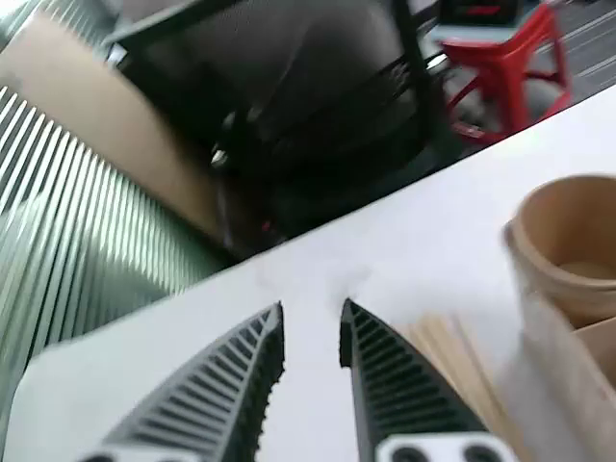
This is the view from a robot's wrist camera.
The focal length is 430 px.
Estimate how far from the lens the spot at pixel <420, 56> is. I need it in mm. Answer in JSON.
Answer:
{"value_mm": 780}
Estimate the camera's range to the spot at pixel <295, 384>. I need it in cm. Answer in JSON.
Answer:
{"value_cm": 43.6}
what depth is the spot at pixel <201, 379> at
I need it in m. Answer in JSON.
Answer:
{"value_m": 0.095}
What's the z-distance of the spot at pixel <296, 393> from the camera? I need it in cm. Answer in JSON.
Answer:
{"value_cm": 43.0}
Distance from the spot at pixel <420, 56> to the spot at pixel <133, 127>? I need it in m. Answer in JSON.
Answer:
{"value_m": 0.793}
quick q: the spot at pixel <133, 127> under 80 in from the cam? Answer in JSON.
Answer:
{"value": true}
